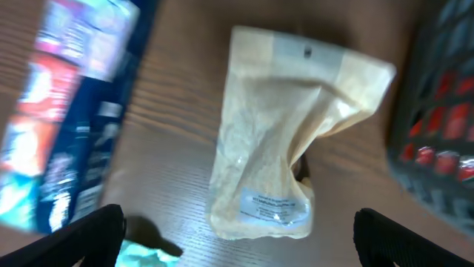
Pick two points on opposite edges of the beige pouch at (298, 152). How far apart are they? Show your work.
Physical span ≈ 19.2 cm
Edge pixels: (286, 235), (315, 40)
Span in pixels = √((315 − 286)² + (235 − 40)²) = 197 px
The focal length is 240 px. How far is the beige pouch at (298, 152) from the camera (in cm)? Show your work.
Distance from the camera = focal length × physical span ÷ span in pixels = 240 × 19.2 ÷ 197 = 23.4 cm
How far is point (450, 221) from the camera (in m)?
0.185
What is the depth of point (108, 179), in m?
0.274
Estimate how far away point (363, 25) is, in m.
0.267
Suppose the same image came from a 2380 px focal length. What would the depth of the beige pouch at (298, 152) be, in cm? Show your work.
Distance from the camera = focal length × physical span ÷ span in pixels = 2380 × 19.2 ÷ 197 = 232.0 cm
